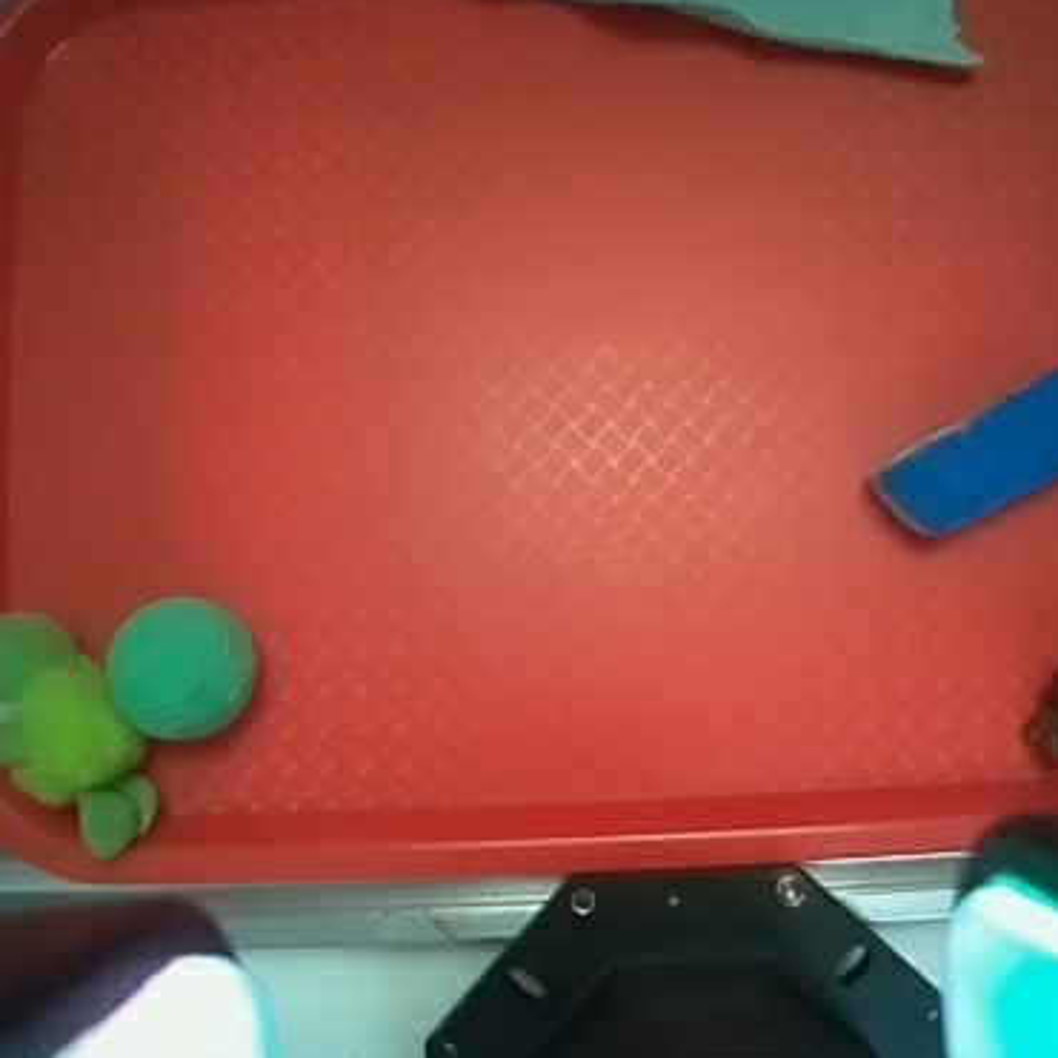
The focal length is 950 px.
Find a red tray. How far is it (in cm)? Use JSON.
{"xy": [607, 827], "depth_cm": 27.4}
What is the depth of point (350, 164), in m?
0.295
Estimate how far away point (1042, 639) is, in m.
0.290
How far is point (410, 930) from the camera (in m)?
0.289
